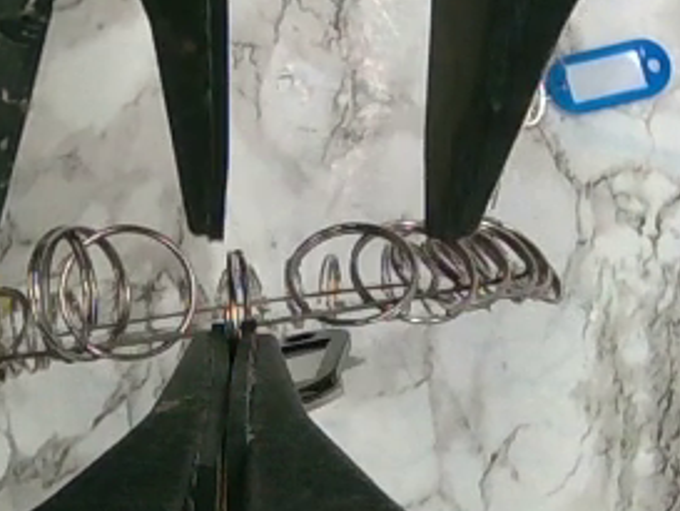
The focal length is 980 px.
[INFO] the spot at pixel (668,58) behind the spot at pixel (300,507) (depth): 29.1 centimeters
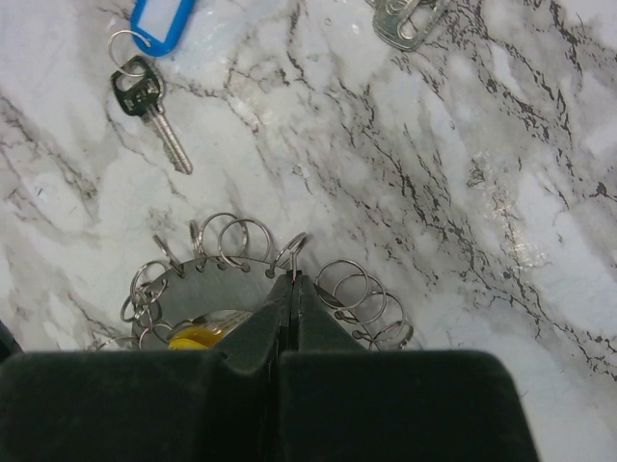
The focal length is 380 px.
[INFO] the spot at pixel (130,257) behind the spot at pixel (122,57) (depth): 3.1 centimeters
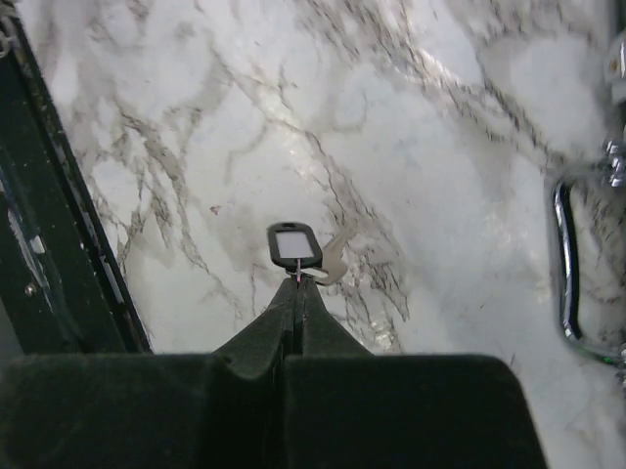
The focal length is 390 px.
[INFO] the spot at pixel (135,173) behind the spot at pixel (464,263) (depth): 7.3 centimeters
